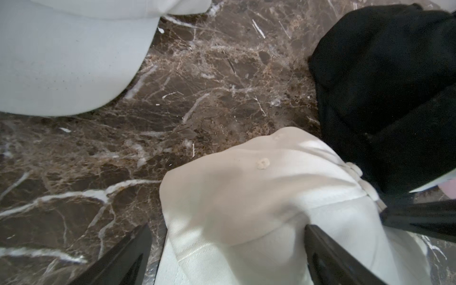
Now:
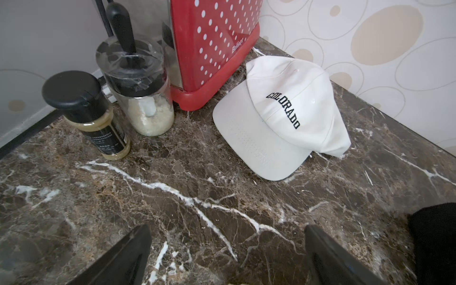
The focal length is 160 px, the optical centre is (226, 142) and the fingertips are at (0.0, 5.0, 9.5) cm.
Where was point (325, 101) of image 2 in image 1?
out of view
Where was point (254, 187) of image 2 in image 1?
[66, 139]
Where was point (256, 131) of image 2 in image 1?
out of view
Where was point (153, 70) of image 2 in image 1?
out of view
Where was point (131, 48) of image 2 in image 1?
out of view
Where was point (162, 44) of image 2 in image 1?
out of view
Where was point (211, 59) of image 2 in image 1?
out of view
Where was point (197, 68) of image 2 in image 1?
out of view
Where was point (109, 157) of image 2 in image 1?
out of view
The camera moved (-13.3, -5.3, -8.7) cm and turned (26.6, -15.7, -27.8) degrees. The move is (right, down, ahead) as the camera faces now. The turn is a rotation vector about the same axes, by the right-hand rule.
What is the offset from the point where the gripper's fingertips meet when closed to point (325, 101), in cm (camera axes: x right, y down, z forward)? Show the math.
Match in image 1: out of view, so can't triangulate
Estimated depth ≈ 27.0 cm
Right of the camera ≈ 16.8 cm
Down from the camera ≈ -6.5 cm
Offset = (right, down, depth) - fingertips = (16.8, -6.5, 27.0) - (0.0, 5.0, 9.5) = (16.8, -11.5, 17.5) cm
Between the fingers? no
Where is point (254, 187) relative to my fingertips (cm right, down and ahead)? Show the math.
Match in image 1: (66, 139)
Lens distortion: small
Without the rotation = (66, 139) rotated by (-26.6, 15.7, 27.8) degrees = (135, 154)
Disparity in x = 135 - 254 = -119 px
Pixels from centre = 135 - 226 = -91 px
Depth = (focal length * move right - pixels from centre * move ahead) / disparity = (160 * (-13.3) - (-91) * (-8.7)) / (-119) = (-2128 - 791.7) / (-119) = -2919.7 / (-119) = 24.5 cm
Right of the camera ≈ 4.3 cm
Down from the camera ≈ 6.5 cm
Offset = (right, down, depth) - fingertips = (4.3, 6.5, 24.5) - (0.0, 5.0, 9.5) = (4.3, 1.5, 15.0) cm
Between the fingers? no
